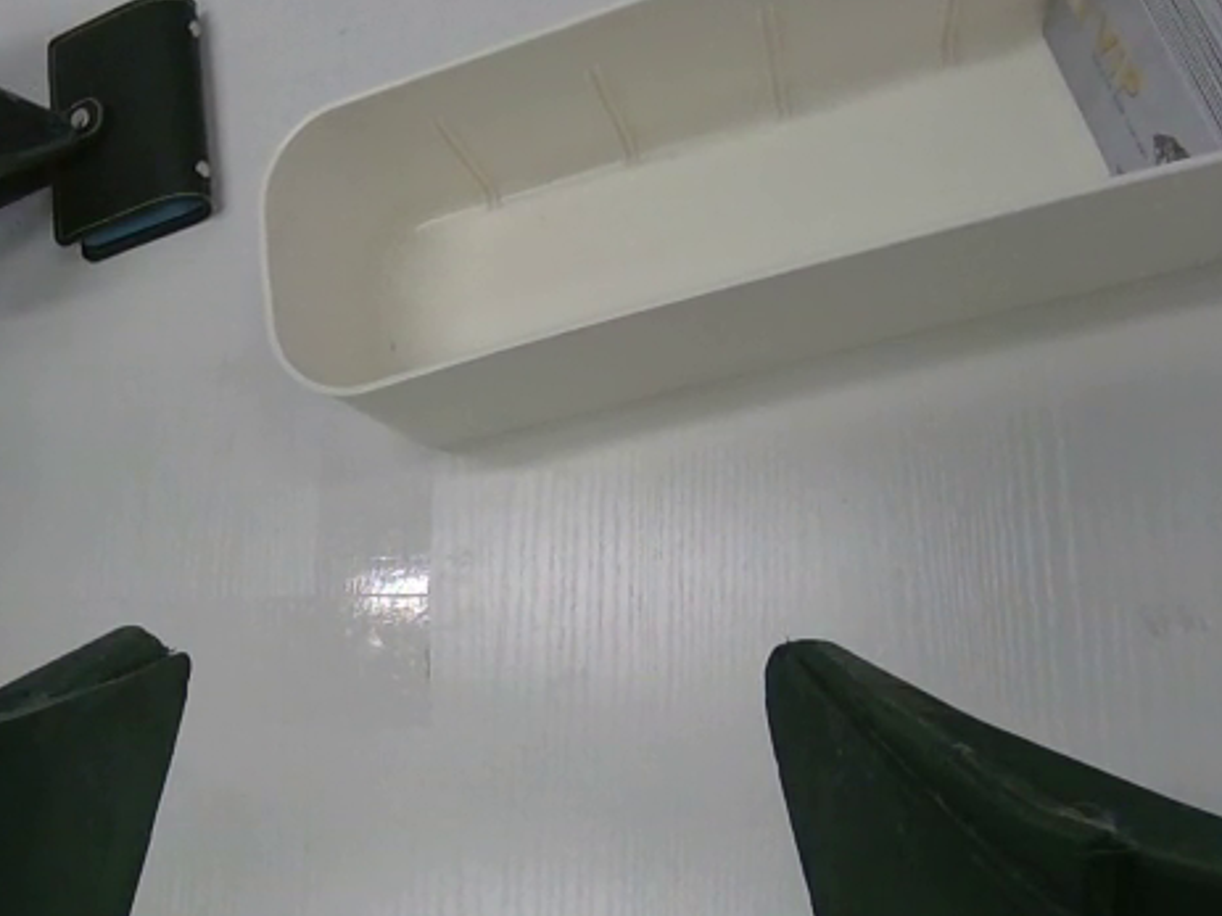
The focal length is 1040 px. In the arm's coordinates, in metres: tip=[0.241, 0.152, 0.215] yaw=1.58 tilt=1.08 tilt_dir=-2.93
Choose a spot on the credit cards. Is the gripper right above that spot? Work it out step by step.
Credit cards: pixel (1207, 19)
Spot straight below the gripper: (703, 686)
Offset right in the image ≈ 0.148 m
Offset up in the image ≈ 0.175 m
Image right, in the arm's axes = (cos(yaw), sin(yaw)) = (cos(1.58), sin(1.58)) = (-0.009, 1.000)
Image up, in the arm's axes = (-sin(yaw), cos(yaw)) = (-1.000, -0.009)
Move = offset right * image right + offset up * image up = 0.148 * (-0.009, 1.000) + 0.175 * (-1.000, -0.009) = (-0.176, 0.146) m
New position = tip + move = (0.241, 0.152) + (-0.176, 0.146) = (0.065, 0.298) m
Length of the move = sqrt((-0.176)^2 + 0.146^2) = 0.229 m
Lined up (within 0.02 m)? 0.229 >= 0.02, so no
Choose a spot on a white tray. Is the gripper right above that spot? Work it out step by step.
White tray: pixel (706, 296)
Spot straight below the gripper: (703, 686)
Offset right in the image ≈ 0.016 m
Offset up in the image ≈ 0.104 m
Image right, in the arm's axes = (cos(yaw), sin(yaw)) = (cos(1.58), sin(1.58)) = (-0.009, 1.000)
Image up, in the arm's axes = (-sin(yaw), cos(yaw)) = (-1.000, -0.009)
Move = offset right * image right + offset up * image up = 0.016 * (-0.009, 1.000) + 0.104 * (-1.000, -0.009) = (-0.104, 0.015) m
New position = tip + move = (0.241, 0.152) + (-0.104, 0.015) = (0.137, 0.167) m
Length of the move = sqrt((-0.104)^2 + 0.015^2) = 0.105 m
Lined up (within 0.02 m)? 0.105 >= 0.02, so no
